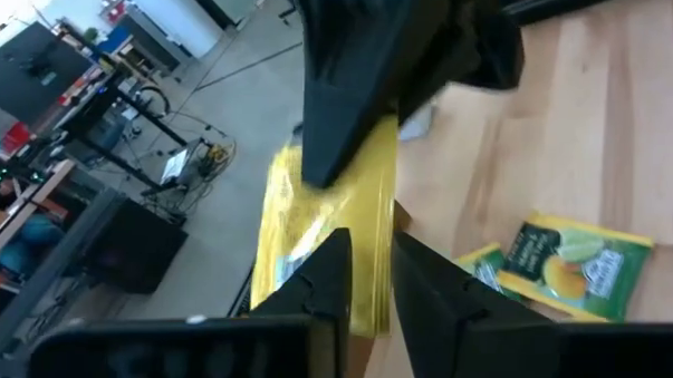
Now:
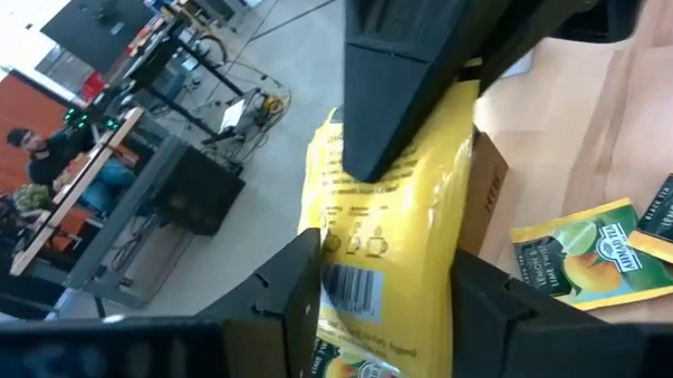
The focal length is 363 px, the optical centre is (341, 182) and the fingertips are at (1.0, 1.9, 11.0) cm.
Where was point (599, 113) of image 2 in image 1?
[478, 170]
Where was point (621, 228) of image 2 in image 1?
[492, 268]
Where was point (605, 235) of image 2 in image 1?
[481, 275]
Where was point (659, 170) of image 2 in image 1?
[517, 219]
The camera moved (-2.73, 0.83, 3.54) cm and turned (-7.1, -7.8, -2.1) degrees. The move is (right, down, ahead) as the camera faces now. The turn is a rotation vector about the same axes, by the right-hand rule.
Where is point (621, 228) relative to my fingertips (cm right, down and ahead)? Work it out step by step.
Match in image 1: (492, 268)
Lens distortion: small
Without the rotation = (492, 268) rotated by (7.1, 7.8, 2.1) degrees = (547, 232)
Disparity in x = 547 − 621 = -74 px
Pixels from centre = 547 − 341 = 206 px
Depth = (focal length × move right − pixels from centre × move ahead) ÷ disparity = (363 × (-2.73) − 206 × 3.54) ÷ (-74) = (-990.99 − 729.24) ÷ (-74) = -1720.23 ÷ (-74) = 23.2 cm
Right of the camera ≈ 18.2 cm
Down from the camera ≈ 2.9 cm
From the fingertips = (right, down, depth) − fingertips = (18.2, 2.9, 23.2) − (1.0, 1.9, 11.0) = (17.2, 1.0, 12.2) cm
Between the fingers? no
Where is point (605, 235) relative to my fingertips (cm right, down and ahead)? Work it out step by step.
Match in image 1: (481, 275)
Lens distortion: small
Without the rotation = (481, 275) rotated by (7.1, 7.8, 2.1) degrees = (534, 239)
Disparity in x = 534 − 605 = -71 px
Pixels from centre = 534 − 341 = 193 px
Depth = (focal length × move right − pixels from centre × move ahead) ÷ disparity = (363 × (-2.73) − 193 × 3.54) ÷ (-71) = (-990.99 − 683.22) ÷ (-71) = -1674.21 ÷ (-71) = 23.6 cm
Right of the camera ≈ 17.4 cm
Down from the camera ≈ 3.5 cm
From the fingertips = (right, down, depth) − fingertips = (17.4, 3.5, 23.6) − (1.0, 1.9, 11.0) = (16.4, 1.6, 12.6) cm
Between the fingers? no
